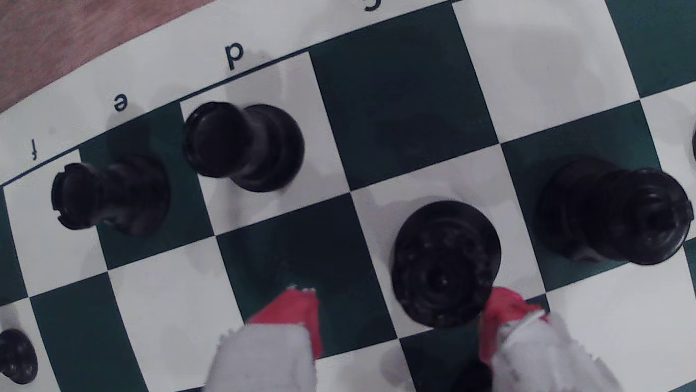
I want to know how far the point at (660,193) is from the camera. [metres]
0.088
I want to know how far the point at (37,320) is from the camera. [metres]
0.170
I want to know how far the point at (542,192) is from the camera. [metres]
0.143
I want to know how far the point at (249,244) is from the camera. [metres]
0.156
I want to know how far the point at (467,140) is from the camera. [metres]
0.146
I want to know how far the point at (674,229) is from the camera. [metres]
0.088
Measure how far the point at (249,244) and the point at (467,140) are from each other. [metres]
0.060
